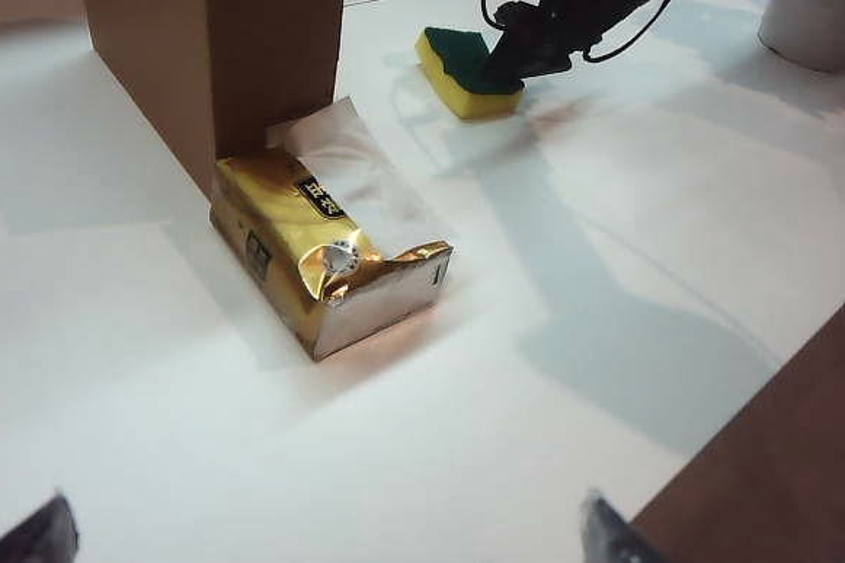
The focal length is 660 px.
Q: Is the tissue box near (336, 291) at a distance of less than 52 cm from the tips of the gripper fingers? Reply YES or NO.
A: YES.
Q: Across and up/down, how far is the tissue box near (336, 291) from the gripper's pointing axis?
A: Left: 2.4 cm and down: 11.7 cm.
